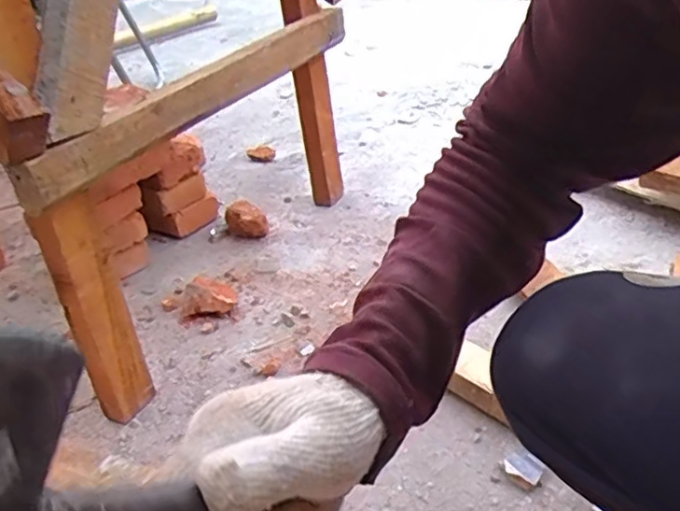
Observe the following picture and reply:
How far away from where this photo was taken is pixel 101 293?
0.678m

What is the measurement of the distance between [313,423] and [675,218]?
2.901 ft

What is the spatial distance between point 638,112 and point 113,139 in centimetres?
48.4

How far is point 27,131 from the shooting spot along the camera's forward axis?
0.524 metres

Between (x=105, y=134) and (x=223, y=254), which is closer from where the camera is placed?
(x=105, y=134)

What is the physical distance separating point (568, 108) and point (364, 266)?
63.1cm

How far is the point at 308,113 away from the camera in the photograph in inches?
42.87

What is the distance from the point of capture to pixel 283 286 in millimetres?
951

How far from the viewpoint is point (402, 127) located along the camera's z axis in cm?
146.2

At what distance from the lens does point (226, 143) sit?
1493mm

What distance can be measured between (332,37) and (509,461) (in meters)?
0.714

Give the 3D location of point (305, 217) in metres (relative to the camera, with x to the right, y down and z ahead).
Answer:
(-0.064, -0.070, 1.145)

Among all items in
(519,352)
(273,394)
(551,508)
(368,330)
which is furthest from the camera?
(551,508)

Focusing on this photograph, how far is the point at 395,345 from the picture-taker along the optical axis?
340 mm

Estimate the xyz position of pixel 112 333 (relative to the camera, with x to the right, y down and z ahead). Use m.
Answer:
(-0.258, 0.088, 0.699)

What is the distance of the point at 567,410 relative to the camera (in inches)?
13.69

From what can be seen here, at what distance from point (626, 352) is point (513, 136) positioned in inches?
5.48

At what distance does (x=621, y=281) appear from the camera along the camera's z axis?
363 millimetres

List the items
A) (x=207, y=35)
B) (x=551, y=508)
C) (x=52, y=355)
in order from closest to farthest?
1. (x=52, y=355)
2. (x=551, y=508)
3. (x=207, y=35)

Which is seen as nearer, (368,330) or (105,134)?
(368,330)

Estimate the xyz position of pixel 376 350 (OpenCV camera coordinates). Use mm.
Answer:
(19, 51, 332)

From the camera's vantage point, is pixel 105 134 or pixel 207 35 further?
pixel 207 35

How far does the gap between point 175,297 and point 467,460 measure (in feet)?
1.664
